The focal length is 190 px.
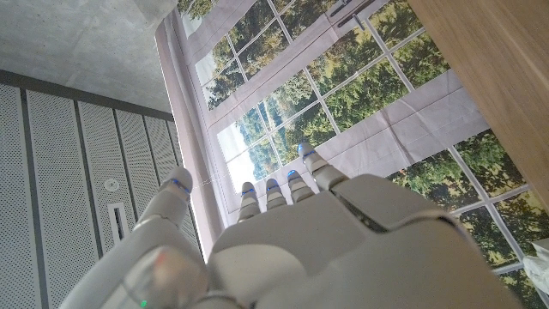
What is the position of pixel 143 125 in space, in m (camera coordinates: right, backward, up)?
(-0.981, -1.488, 0.237)

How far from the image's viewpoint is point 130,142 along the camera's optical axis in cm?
134.7

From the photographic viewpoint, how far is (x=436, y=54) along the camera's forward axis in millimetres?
466

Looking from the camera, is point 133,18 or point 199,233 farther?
point 133,18

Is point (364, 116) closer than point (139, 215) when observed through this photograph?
Yes

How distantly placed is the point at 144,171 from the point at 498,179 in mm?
1659

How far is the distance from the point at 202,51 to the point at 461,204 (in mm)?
977

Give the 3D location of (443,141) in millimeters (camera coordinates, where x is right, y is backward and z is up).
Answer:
(406, -450, 38)

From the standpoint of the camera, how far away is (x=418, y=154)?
0.467 m

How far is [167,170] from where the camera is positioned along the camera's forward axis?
1510 mm

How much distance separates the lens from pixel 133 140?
1.368 m

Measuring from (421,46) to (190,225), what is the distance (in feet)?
4.979

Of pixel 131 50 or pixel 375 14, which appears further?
pixel 131 50

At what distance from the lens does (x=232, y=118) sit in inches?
28.53

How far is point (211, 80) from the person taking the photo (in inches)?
31.14

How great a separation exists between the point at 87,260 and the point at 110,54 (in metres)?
1.005

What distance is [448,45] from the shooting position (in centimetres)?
42.7

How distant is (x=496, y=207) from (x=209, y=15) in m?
1.079

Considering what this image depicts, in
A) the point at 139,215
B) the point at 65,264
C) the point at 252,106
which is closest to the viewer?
the point at 252,106

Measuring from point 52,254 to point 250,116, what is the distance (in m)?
1.030

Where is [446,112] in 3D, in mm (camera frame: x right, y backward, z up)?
(415, -451, 100)

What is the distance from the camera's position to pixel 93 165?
1.103 metres

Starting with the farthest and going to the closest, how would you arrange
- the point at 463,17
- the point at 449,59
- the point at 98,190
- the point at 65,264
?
the point at 98,190, the point at 65,264, the point at 449,59, the point at 463,17
